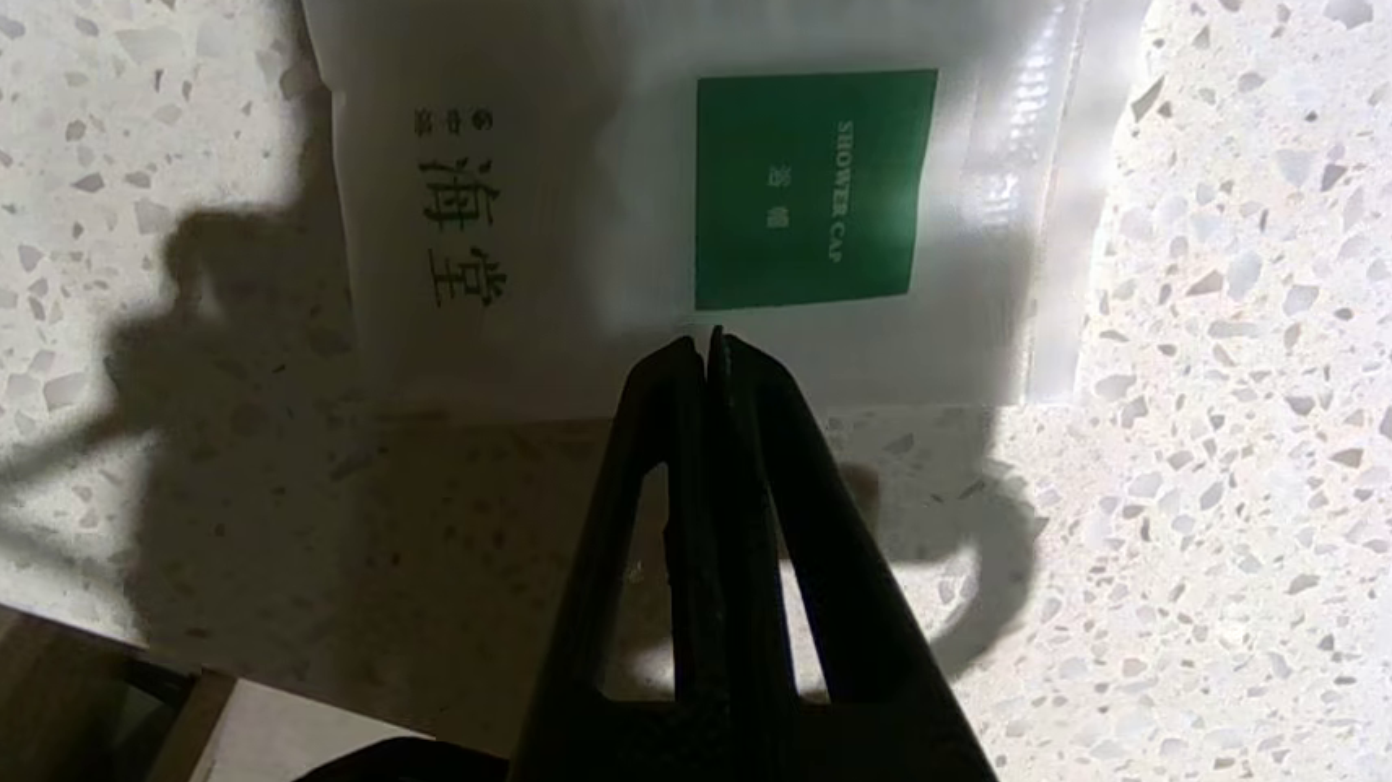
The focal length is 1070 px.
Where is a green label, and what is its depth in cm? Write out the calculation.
Position in the image: (809, 137)
Opposite edges: (815, 75), (815, 301)
Size in pixels = 301 − 75 = 226 px
True size ≈ 2.9 cm
Depth = focal length × true size ÷ size in pixels = 1070 × 2.9 ÷ 226 = 13.7 cm
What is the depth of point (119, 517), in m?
0.163
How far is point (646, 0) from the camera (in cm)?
12.2
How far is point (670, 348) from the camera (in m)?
0.133
